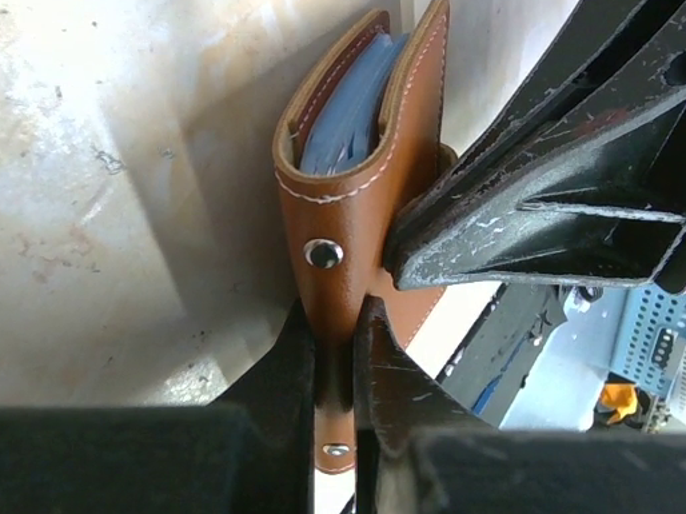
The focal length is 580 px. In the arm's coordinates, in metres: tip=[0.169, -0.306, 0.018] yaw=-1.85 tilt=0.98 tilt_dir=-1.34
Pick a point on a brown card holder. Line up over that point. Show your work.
Brown card holder: at (343, 206)
Where the gripper would land: (305, 297)
Error right in the image ≈ -0.023 m, after correcting for the viewing angle (in raw pixels, the point is right of the landing spot)
Error up in the image ≈ 0.042 m
Image right, in the arm's axes = (cos(yaw), sin(yaw)) = (cos(-1.85), sin(-1.85)) = (-0.276, -0.961)
Image up, in the arm's axes = (-sin(yaw), cos(yaw)) = (0.961, -0.276)
Move = error right × image right + error up × image up = -0.023 × (-0.276, -0.961) + 0.042 × (0.961, -0.276) = (0.047, 0.011) m
Target = tip + move = (0.169, -0.306) + (0.047, 0.011) = (0.216, -0.295) m
Length of the move = √(0.047² + 0.011²) = 0.048 m
Lined up to begin with (within 0.02 m)? 0.048 ≥ 0.02, so no
